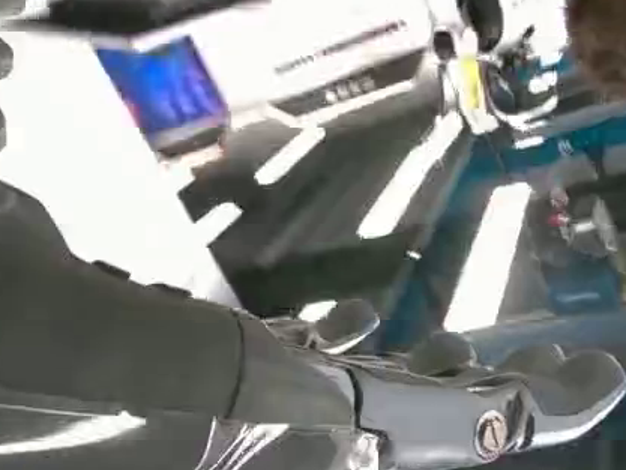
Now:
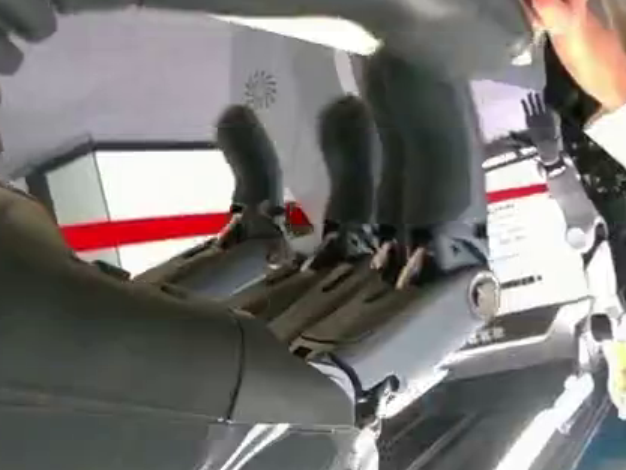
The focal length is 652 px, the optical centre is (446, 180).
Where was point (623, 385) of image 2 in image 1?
[474, 102]
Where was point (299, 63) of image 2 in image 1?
out of view
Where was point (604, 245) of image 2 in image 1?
out of view
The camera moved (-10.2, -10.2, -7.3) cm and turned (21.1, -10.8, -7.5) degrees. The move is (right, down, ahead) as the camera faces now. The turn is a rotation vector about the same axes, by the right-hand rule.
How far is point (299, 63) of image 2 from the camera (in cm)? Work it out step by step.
Match in image 1: out of view, so can't triangulate
Depth by eye ~ 149.8 cm
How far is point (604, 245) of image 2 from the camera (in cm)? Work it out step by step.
Match in image 1: out of view, so can't triangulate
Depth by eye ~ 194.4 cm
